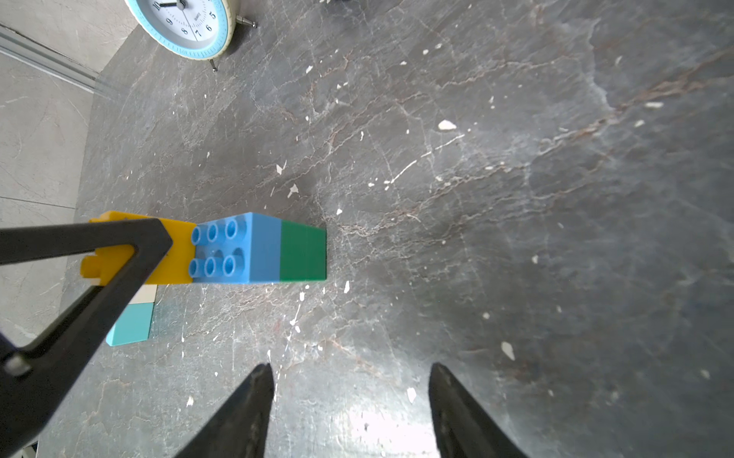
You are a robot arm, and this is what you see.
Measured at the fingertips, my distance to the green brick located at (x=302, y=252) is 0.074 m.
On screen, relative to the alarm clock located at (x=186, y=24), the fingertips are lower.
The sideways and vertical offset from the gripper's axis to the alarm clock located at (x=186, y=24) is 0.149 m left and 0.138 m up.
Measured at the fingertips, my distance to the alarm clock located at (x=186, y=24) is 0.296 m.
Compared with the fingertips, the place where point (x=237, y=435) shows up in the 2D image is lower.
